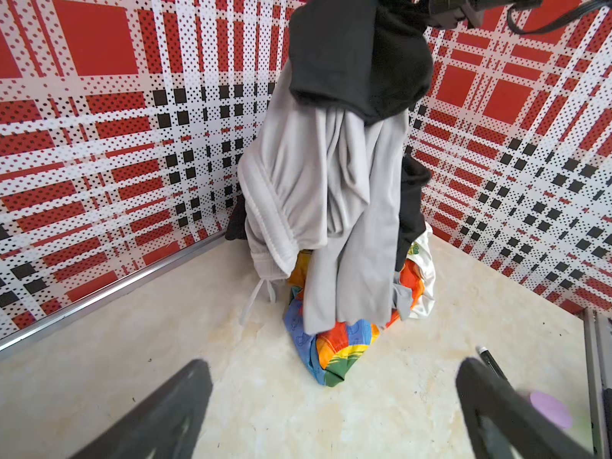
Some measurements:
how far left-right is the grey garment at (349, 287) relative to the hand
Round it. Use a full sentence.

The lateral move that lines the hand up with the grey garment at (349, 287) is 2 cm right.

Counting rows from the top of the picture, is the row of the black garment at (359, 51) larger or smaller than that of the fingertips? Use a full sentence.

The row number is smaller for the black garment at (359, 51).

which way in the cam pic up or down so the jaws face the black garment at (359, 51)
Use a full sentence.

In my own camera frame, to point at the black garment at (359, 51) I have to go up.

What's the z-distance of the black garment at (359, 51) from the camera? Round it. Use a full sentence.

The image puts the black garment at (359, 51) at a depth of 21 cm.

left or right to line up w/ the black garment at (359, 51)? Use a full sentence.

The side of the gripper that the black garment at (359, 51) is on is the right.

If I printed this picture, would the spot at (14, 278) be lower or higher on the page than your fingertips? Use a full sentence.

The spot at (14, 278) is higher in the picture.

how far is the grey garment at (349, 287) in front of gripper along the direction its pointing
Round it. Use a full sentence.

The fingertips would come level with the grey garment at (349, 287) after a forward move of 18 cm.

